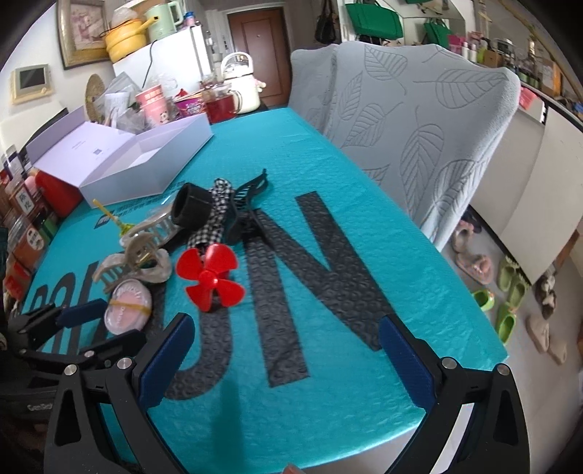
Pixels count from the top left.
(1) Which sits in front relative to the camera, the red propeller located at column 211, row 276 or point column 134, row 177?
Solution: The red propeller located at column 211, row 276
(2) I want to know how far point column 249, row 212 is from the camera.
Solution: 19.8 centimetres
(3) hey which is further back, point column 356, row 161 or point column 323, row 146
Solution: Point column 356, row 161
